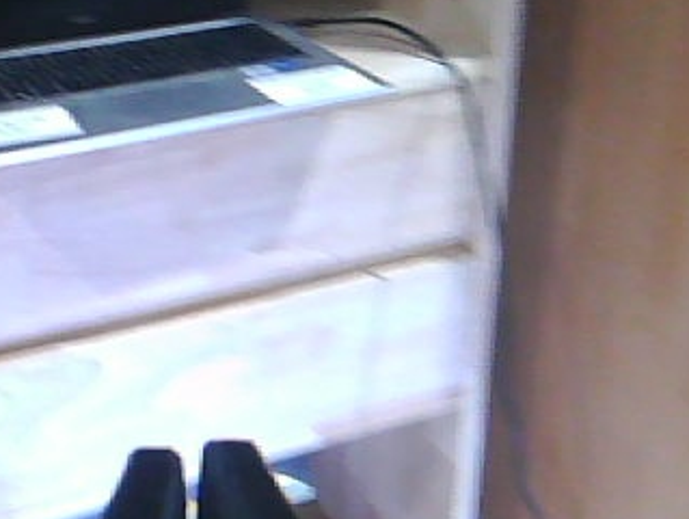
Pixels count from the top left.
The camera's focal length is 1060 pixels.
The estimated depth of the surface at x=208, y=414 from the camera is 34 inches.
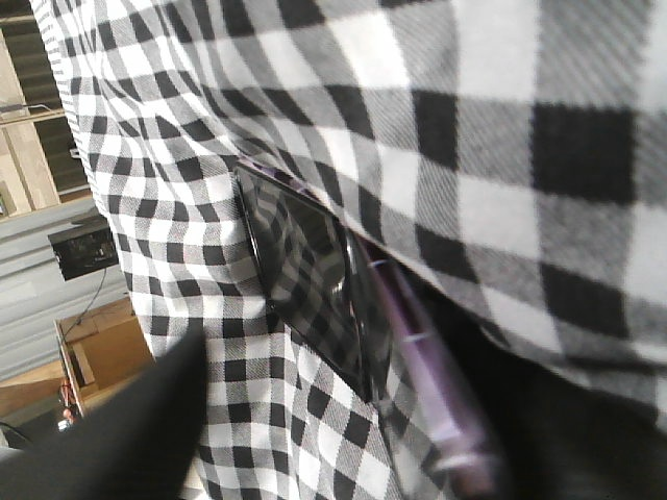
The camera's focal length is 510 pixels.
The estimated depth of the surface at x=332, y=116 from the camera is 4 inches.
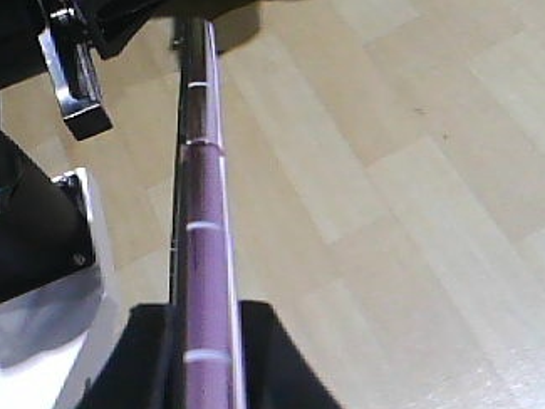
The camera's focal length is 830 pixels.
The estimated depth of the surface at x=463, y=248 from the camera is 53 inches.
